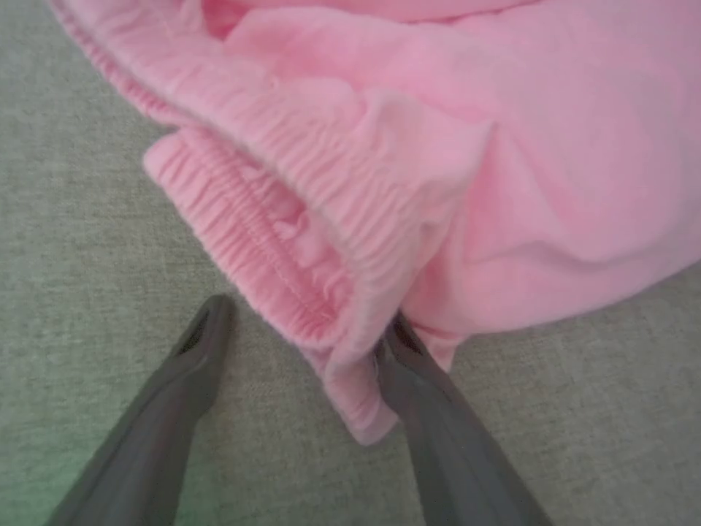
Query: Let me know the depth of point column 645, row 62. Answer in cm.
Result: 15.3 cm.
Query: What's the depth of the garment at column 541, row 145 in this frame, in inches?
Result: Depth: 4.5 in.
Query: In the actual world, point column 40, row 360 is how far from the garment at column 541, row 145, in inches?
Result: Roughly 5.8 in in a straight line.
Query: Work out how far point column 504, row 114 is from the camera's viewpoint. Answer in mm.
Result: 114 mm or so.
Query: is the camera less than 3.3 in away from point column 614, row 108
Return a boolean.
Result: False
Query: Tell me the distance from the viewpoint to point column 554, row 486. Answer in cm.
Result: It's about 9.9 cm away.
